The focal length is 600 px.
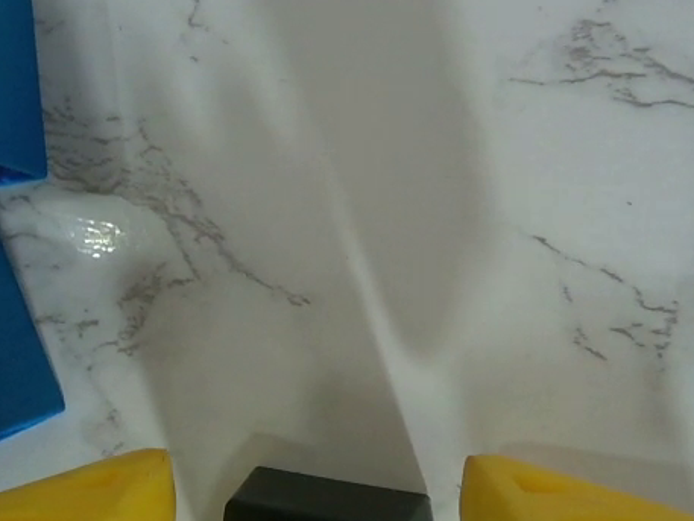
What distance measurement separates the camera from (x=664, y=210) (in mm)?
104

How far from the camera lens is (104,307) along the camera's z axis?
11.1 centimetres

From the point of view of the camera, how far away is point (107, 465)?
8.2cm

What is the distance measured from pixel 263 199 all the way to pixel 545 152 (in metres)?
0.051

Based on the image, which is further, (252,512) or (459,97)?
(459,97)

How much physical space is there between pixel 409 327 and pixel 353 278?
1.3 centimetres

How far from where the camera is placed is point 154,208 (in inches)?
4.37

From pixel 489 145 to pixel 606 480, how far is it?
6.0 centimetres

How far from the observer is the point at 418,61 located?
4.28 inches

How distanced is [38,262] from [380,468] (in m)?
0.075

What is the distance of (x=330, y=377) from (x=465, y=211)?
38 mm

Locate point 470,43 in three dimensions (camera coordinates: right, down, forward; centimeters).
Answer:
(2.2, -3.9, 10.8)

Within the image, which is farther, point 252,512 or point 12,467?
point 12,467

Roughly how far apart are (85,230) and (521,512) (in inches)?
3.49

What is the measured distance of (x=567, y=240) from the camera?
0.105 m

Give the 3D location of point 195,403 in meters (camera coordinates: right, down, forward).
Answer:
(-0.028, 0.026, 0.108)

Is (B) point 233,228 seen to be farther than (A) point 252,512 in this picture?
Yes

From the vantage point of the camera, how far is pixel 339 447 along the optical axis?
10.6cm

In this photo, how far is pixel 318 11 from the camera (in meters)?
0.111

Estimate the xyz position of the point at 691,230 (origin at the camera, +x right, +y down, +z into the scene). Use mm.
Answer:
(58, -5, 104)

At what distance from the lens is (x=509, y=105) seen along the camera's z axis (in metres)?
0.107
